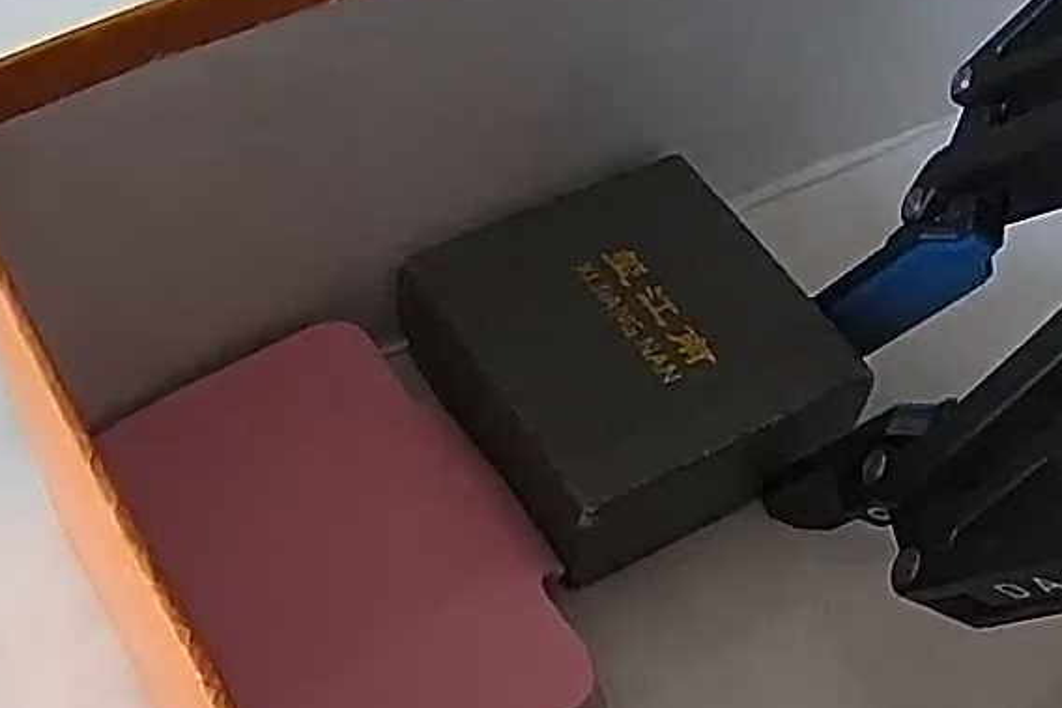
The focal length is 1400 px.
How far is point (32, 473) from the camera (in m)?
0.311
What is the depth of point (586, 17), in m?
0.271
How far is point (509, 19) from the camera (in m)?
0.262
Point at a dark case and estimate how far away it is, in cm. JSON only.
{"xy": [614, 337], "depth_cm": 28.0}
